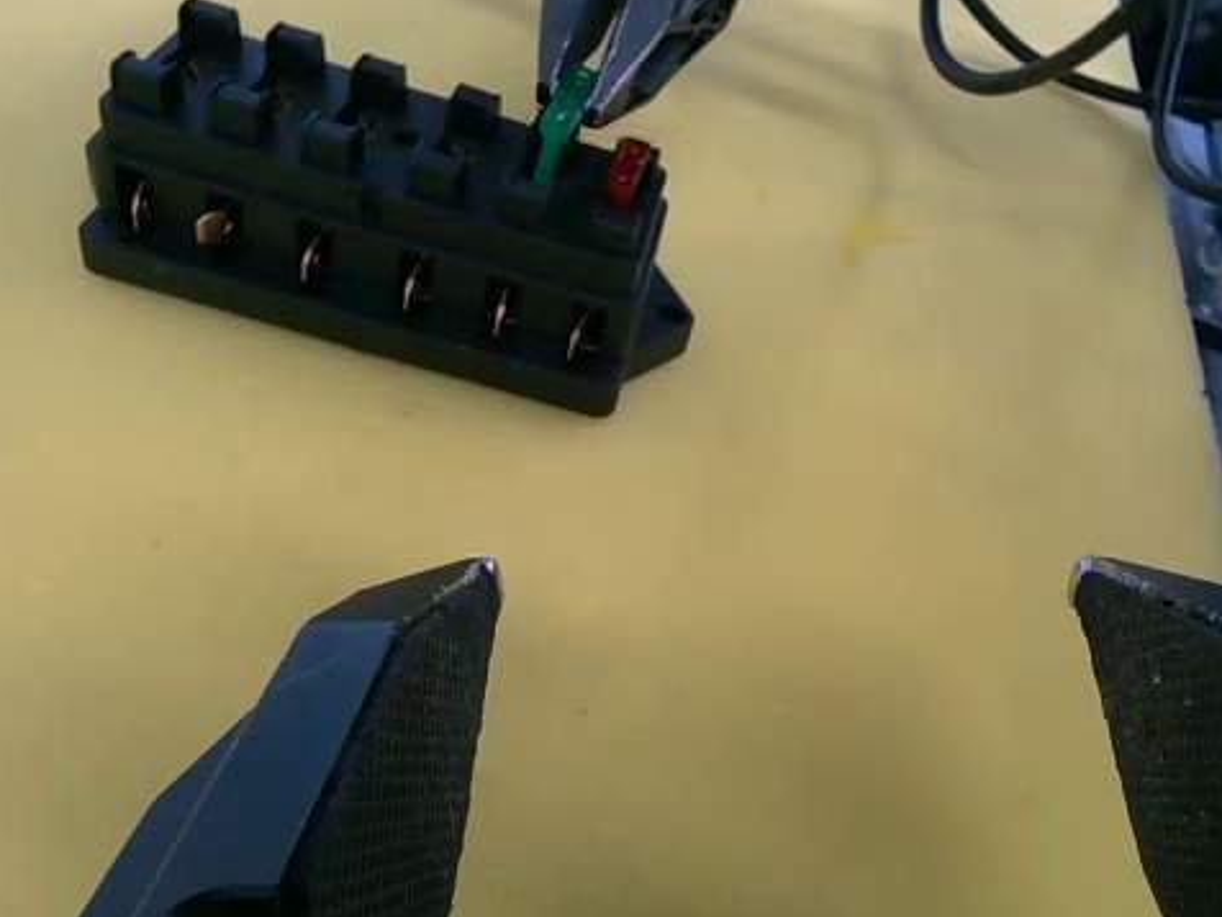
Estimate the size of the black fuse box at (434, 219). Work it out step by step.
Physical size ≈ 10.1 cm
Edge pixels: (100, 122), (674, 290)
Apparent size = √((674 − 100)² + (290 − 122)²) = 598 px
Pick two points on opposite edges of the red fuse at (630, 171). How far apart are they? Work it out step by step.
Physical size ≈ 1.2 cm
Edge pixels: (618, 210), (641, 142)
Apparent size = √((641 − 618)² + (210 − 142)²) = 72 px
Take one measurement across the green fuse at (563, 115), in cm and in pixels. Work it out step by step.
Physical size ≈ 1.9 cm
Edge pixels: (534, 174), (587, 69)
Apparent size = √((587 − 534)² + (174 − 69)²) = 118 px
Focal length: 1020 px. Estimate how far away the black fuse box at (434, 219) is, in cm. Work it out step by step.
Distance from the camera = focal length × physical size / apparent size = 1020 × 10.1 / 598 = 17.2 cm
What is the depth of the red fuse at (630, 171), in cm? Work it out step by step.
Distance from the camera = focal length × physical size / apparent size = 1020 × 1.2 / 72 = 17.0 cm
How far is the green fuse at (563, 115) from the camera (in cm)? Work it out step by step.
Distance from the camera = focal length × physical size / apparent size = 1020 × 1.9 / 118 = 16.4 cm
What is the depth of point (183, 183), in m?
0.167
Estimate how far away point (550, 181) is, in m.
0.169
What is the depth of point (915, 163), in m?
0.278
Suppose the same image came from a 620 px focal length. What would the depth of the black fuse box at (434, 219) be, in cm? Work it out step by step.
Distance from the camera = focal length × physical size / apparent size = 620 × 10.1 / 598 = 10.5 cm
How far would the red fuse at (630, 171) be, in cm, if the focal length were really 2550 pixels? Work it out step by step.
Distance from the camera = focal length × physical size / apparent size = 2550 × 1.2 / 72 = 42.5 cm
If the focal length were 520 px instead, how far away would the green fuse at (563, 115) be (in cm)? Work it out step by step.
Distance from the camera = focal length × physical size / apparent size = 520 × 1.9 / 118 = 8.4 cm
